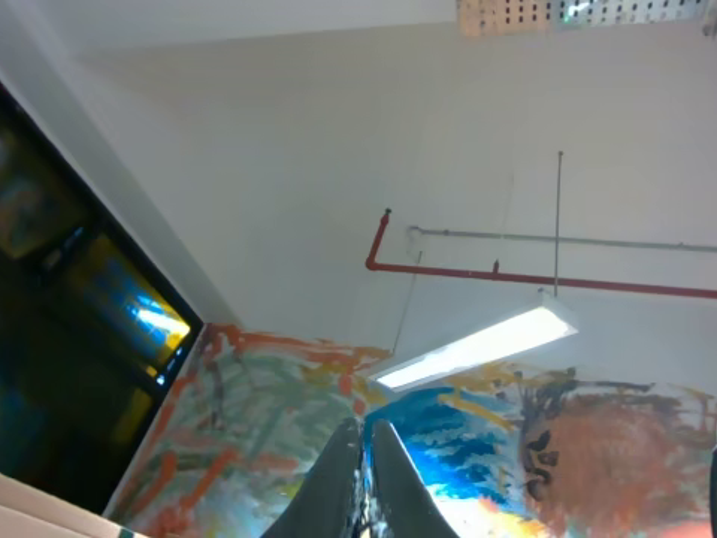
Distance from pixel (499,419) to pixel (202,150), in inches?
I'd say 75.8 inches.
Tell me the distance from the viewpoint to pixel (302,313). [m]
It's 2.993 metres away.
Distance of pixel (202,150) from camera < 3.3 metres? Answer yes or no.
yes
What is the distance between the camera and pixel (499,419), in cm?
Looks like 240.8 centimetres.
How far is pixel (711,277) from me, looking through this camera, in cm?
Its depth is about 212.4 centimetres.
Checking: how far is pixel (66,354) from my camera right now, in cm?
Maybe 253.7 centimetres.
